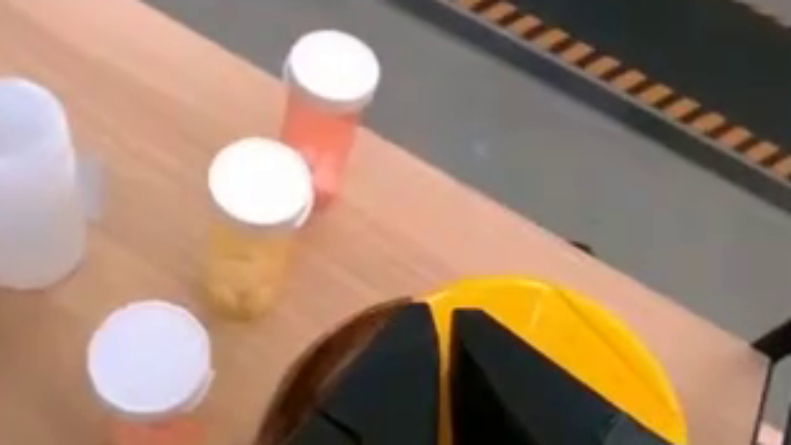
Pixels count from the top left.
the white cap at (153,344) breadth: 0.025 metres.
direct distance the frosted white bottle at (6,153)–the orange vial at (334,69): 0.088 metres.
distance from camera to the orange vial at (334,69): 0.231 metres.
